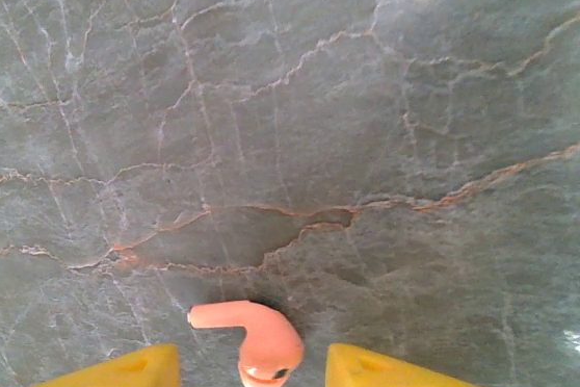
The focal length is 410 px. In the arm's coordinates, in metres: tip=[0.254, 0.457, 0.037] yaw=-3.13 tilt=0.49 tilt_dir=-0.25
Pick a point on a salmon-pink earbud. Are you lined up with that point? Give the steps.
Salmon-pink earbud: pixel (271, 347)
Spot straight below the gripper: (267, 344)
Gap right in the image ≈ 0.001 m
Gap up in the image ≈ -0.001 m
Image right, in the arm's axes = (cos(yaw), sin(yaw)) = (cos(-3.13), sin(-3.13)) = (-1.000, -0.012)
Image up, in the arm's axes = (-sin(yaw), cos(yaw)) = (0.012, -1.000)
Move = gap right * image right + gap up * image up = 0.001 * (-1.000, -0.012) + (-0.001) * (0.012, -1.000) = (-0.001, 0.001) m
Target = tip + move = (0.254, 0.457) + (-0.001, 0.001) = (0.253, 0.458) m
Distance to move = sqrt((-0.001)^2 + 0.001^2) = 0.001 m
Lined up (within 0.02 m)? 0.001 < 0.02, so yes
